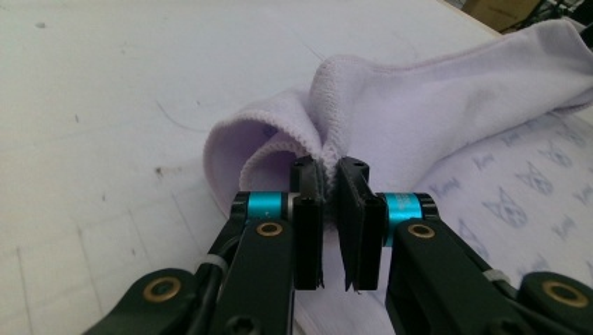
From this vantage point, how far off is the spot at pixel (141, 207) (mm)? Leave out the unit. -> 140
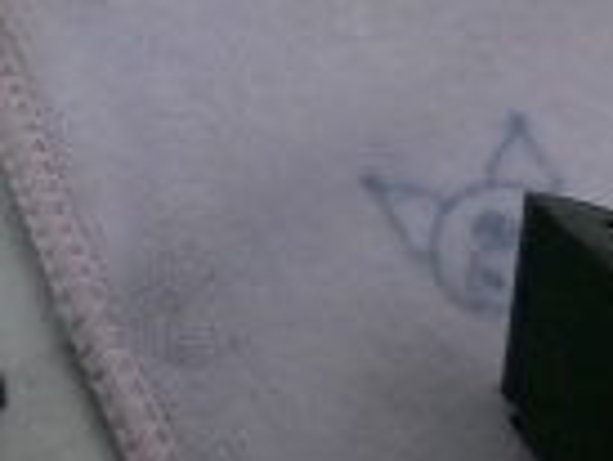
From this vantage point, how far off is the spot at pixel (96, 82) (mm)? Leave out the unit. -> 126
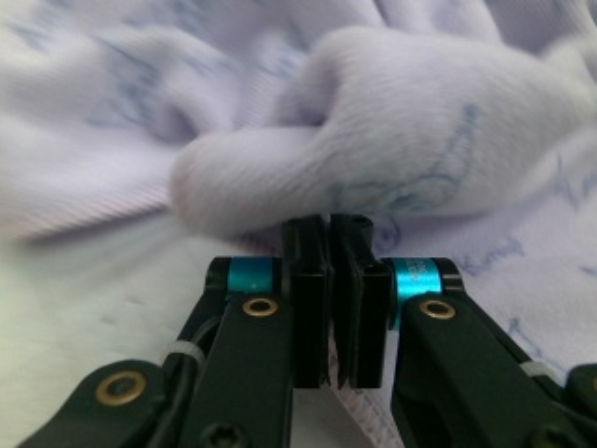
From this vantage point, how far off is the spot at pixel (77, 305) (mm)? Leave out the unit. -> 109
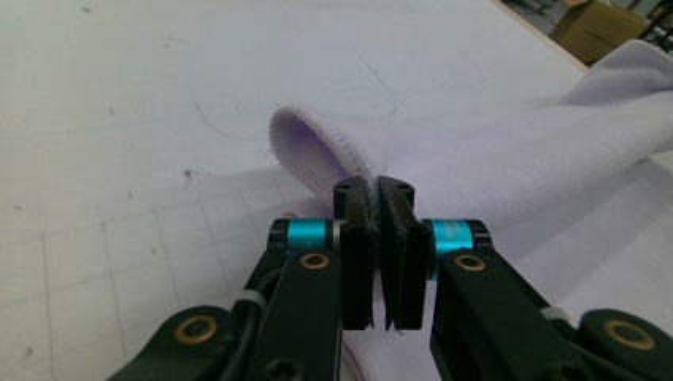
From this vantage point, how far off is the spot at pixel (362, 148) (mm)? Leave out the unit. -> 127
